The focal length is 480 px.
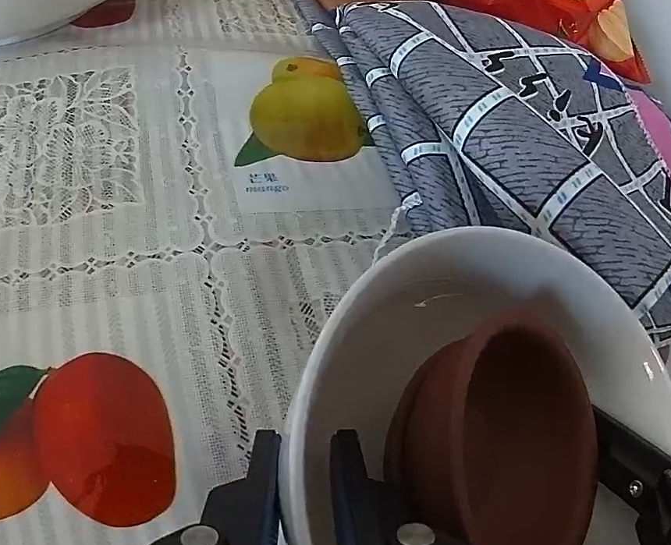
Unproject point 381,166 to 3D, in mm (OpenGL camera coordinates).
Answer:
(20, 47, -207)

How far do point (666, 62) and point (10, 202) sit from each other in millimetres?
565

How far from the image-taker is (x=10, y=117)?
164mm

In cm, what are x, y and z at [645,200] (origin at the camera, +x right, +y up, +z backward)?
(16.9, 4.4, -22.2)

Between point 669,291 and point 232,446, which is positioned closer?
point 232,446

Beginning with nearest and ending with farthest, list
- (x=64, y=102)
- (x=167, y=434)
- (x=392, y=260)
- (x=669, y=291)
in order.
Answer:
(x=392, y=260) < (x=167, y=434) < (x=64, y=102) < (x=669, y=291)

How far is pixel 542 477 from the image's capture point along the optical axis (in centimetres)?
12.0

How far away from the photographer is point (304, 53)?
23.2cm

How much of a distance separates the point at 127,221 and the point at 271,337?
2.61 inches

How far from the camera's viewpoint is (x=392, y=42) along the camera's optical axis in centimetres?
18.1

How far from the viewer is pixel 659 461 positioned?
4.18 inches

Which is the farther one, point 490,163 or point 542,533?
point 490,163

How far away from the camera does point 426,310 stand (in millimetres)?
125

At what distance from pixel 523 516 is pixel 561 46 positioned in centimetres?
24.3

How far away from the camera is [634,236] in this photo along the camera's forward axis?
130 mm

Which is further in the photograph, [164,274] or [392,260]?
[164,274]

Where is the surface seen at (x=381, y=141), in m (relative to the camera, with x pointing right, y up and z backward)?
(0.020, 0.056, -0.200)

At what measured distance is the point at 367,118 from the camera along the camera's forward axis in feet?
0.684

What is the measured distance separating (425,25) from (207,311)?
0.517ft

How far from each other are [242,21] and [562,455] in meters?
0.254

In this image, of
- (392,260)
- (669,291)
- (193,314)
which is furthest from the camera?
(669,291)

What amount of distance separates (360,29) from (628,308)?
0.155m

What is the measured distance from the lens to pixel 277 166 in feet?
0.622
